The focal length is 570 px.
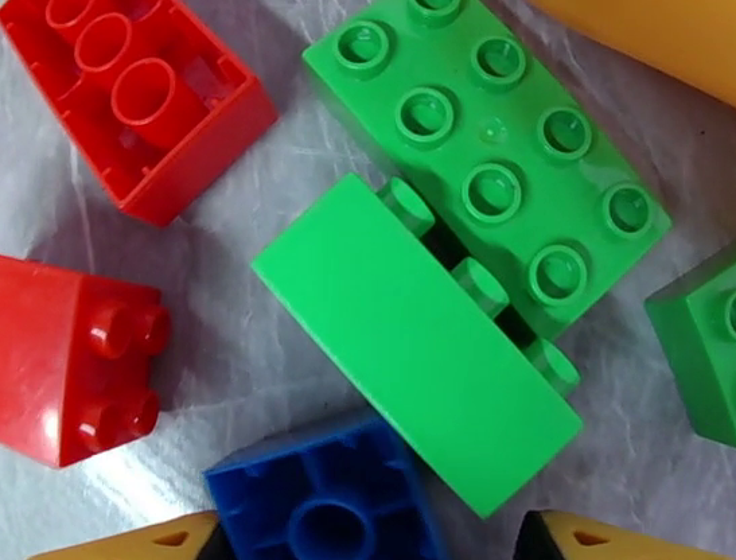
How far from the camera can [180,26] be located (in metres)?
0.10

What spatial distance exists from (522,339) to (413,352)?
0.074ft

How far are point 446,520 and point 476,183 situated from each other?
6.3 centimetres

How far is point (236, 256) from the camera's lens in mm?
108

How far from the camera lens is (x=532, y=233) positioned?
8.5cm

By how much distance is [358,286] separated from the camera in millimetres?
75

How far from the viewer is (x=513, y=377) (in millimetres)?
72

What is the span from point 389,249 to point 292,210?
0.04 m

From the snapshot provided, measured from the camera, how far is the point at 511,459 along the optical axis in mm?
72

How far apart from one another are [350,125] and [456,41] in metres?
0.03

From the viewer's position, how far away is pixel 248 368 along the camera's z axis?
0.350 ft

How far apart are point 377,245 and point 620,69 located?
2.86 inches

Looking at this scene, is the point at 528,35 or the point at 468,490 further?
the point at 528,35

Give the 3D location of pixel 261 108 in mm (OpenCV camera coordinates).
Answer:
(-19, -30, 96)

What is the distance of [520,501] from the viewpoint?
0.332 feet

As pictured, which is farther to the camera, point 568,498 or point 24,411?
point 568,498

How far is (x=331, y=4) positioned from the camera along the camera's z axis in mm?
111

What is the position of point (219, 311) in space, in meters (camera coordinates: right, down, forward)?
(-0.029, 0.006, 0.108)

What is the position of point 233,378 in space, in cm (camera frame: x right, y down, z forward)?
(-2.6, 1.9, 10.7)

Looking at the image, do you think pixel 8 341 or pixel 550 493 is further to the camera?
pixel 550 493

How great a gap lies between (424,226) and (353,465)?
38 millimetres
